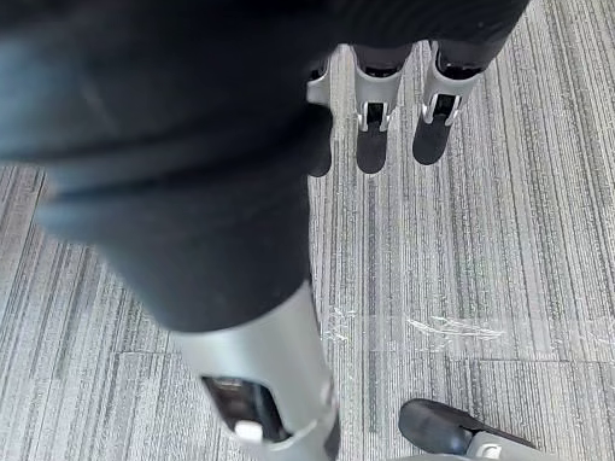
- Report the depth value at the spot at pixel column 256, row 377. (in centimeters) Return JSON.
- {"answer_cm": 6.2}
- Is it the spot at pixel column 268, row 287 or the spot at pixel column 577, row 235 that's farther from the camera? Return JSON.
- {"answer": "spot at pixel column 577, row 235"}
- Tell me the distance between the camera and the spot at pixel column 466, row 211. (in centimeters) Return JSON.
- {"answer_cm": 60.6}
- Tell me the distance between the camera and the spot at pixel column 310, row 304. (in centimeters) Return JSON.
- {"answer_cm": 6.5}
